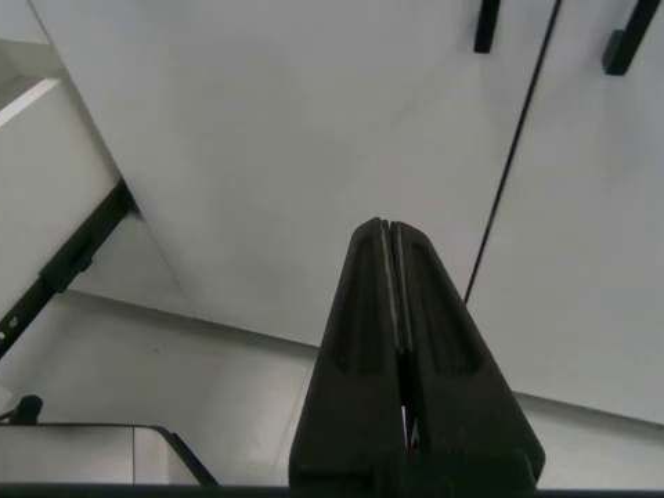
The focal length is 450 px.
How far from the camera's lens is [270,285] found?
24.85 inches

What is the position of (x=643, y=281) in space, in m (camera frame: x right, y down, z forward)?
(0.299, 0.031, 0.417)

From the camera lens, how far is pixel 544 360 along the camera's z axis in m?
0.566

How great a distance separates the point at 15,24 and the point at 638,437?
92.2 centimetres

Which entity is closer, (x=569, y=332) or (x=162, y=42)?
(x=162, y=42)

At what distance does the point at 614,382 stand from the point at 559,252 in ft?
0.846

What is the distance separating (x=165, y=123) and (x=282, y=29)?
168mm

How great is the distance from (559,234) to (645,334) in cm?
17.9

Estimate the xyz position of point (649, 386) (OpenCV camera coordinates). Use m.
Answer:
(0.395, 0.171, 0.541)

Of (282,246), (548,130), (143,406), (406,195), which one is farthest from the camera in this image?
(143,406)

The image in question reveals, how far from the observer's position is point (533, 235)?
0.420 meters

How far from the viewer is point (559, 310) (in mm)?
486

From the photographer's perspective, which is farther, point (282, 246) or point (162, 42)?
point (282, 246)

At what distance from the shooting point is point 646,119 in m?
0.306

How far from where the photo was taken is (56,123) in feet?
1.484

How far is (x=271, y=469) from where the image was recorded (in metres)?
0.697

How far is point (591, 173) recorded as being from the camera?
35.2cm

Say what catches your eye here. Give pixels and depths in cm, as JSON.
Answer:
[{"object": "cabinet doors", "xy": [328, 139], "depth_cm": 40.6}]
